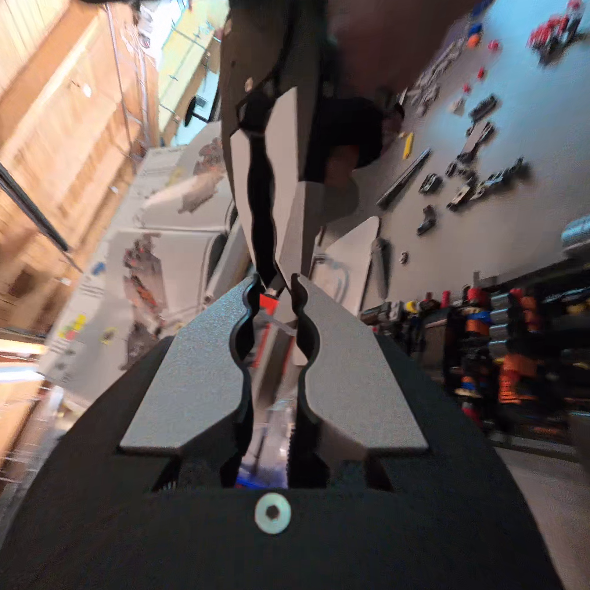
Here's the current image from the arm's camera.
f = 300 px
dist the point at column 19, row 295 to the point at column 524, row 324 (cm)	624.4
Distance (the point at column 152, row 231, the point at column 211, row 180) (cm)	11.2
the point at column 232, row 208 depth value (cm)	36.9
Euclidean distance the point at column 36, row 112 to the point at column 405, row 394 (cm)	455.7
nearer item, the point at column 36, row 112 vs the point at column 524, row 324	point at column 524, row 324
the point at column 19, row 295 camera depth (cm)	445.1
depth at the point at column 152, row 231 (cm)	39.9
